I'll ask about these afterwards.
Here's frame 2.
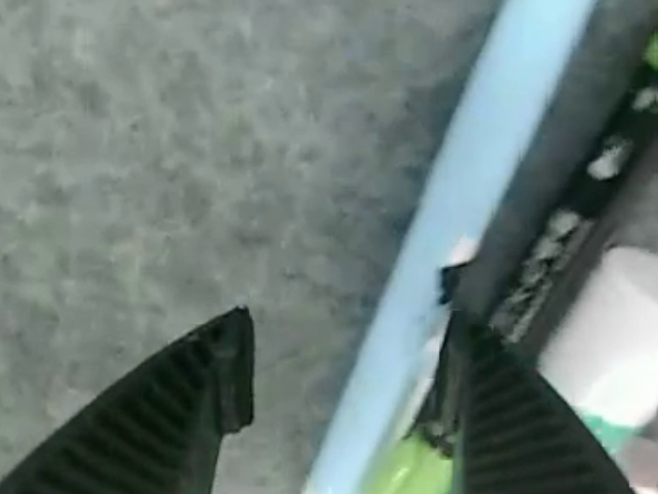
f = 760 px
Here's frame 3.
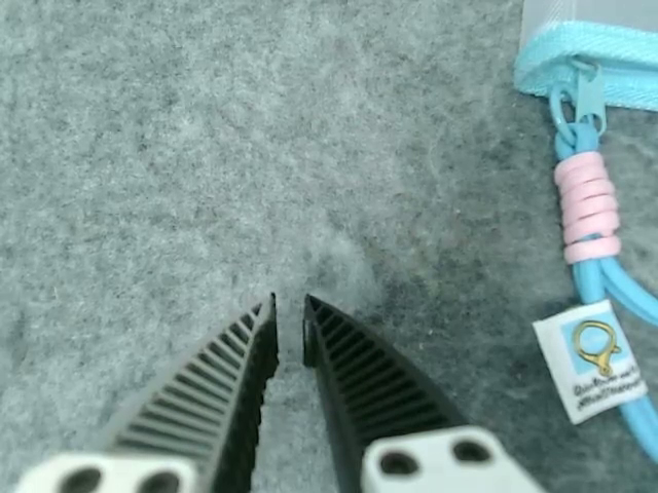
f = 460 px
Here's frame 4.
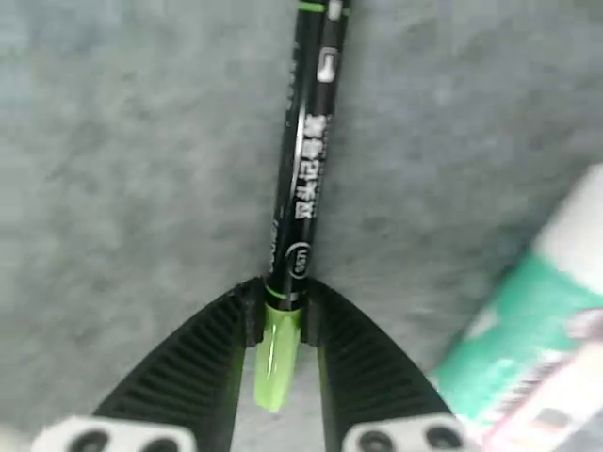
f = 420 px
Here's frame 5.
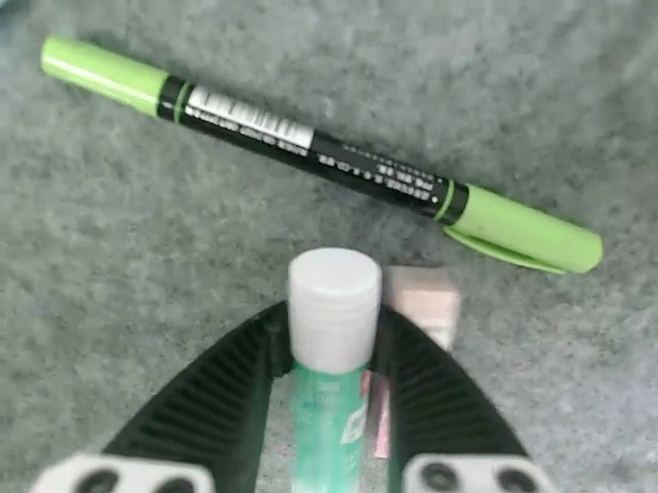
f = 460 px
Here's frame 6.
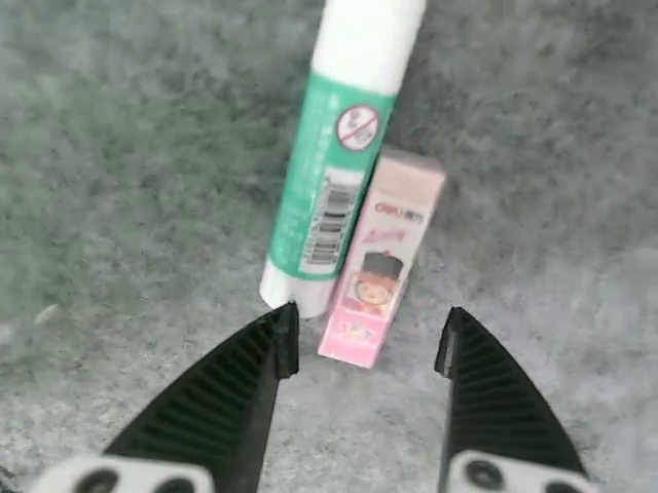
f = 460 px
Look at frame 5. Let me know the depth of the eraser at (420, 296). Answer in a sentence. I'd say 0.125 m.
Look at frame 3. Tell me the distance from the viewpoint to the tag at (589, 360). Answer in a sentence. I'd say 0.126 m.
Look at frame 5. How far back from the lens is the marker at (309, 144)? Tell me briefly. Estimated at 0.108 m.
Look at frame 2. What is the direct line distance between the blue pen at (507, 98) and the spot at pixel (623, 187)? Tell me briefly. Roughly 0.023 m.
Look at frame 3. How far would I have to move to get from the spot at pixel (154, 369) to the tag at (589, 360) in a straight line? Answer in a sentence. It comes to 0.124 m.
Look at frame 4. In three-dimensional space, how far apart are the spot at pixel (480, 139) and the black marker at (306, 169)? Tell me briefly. Straight line: 0.040 m.
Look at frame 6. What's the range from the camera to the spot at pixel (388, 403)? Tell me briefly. Close to 0.159 m.
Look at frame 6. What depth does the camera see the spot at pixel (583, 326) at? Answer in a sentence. The camera is 0.140 m from the spot at pixel (583, 326).
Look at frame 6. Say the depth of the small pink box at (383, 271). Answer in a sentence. It's 0.122 m away.
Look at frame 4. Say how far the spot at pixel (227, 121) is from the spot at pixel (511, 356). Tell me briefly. 0.088 m or so.
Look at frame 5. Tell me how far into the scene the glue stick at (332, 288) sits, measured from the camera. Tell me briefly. Roughly 0.105 m from the viewpoint.
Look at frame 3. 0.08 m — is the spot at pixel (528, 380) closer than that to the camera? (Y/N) N
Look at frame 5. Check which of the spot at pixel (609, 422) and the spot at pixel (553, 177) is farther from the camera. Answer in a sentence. The spot at pixel (609, 422) is the more distant one.
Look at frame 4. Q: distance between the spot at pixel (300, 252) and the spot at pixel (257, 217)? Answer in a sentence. My estimate is 0.017 m.
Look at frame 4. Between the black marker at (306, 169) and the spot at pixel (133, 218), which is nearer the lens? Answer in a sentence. The black marker at (306, 169) is nearer the lens.
